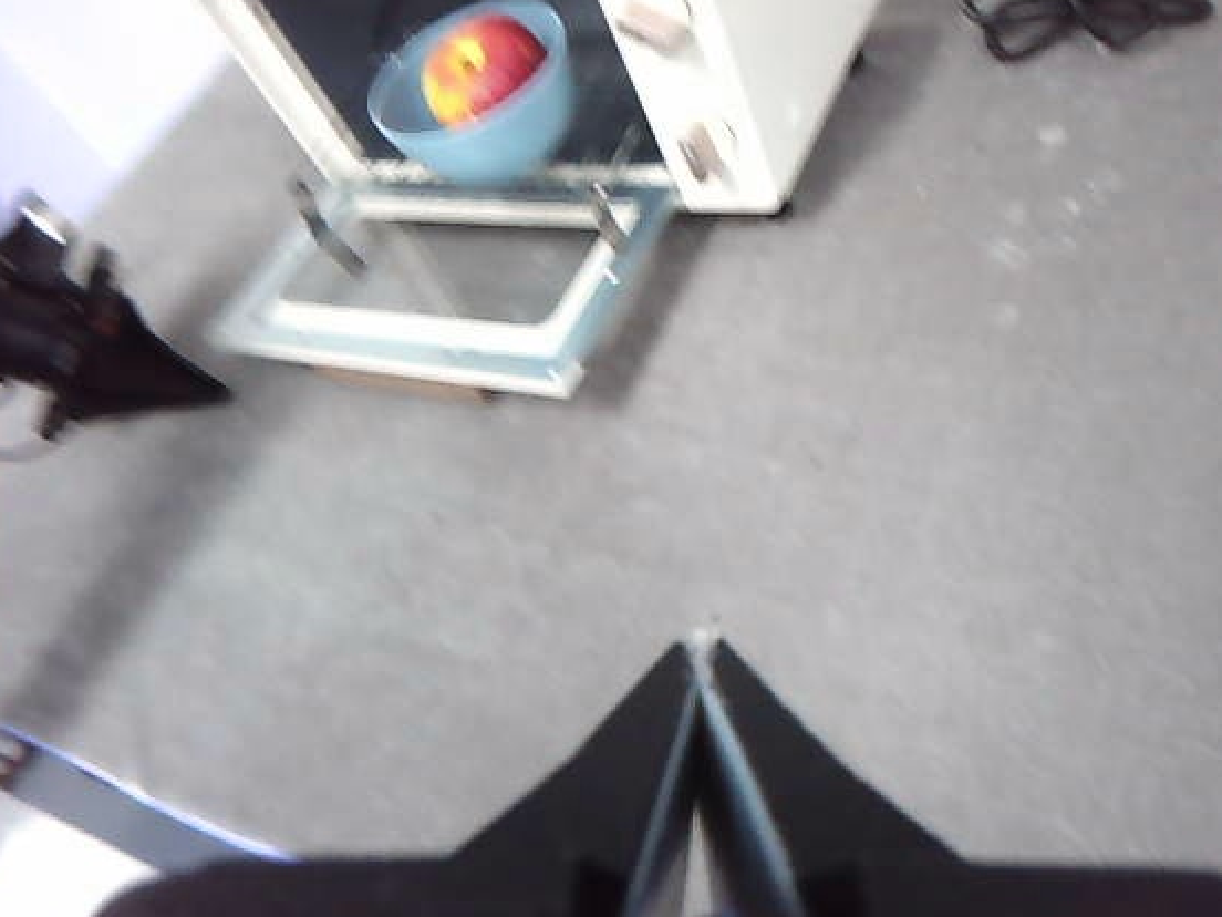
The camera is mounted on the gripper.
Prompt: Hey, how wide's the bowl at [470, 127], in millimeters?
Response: about 124 mm

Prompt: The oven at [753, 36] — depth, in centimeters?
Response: about 52.6 cm

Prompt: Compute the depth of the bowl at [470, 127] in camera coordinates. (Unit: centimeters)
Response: about 52.8 cm

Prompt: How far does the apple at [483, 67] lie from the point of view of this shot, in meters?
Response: about 0.545 m

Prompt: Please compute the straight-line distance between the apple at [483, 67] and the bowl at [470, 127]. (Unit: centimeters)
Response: about 4.2 cm

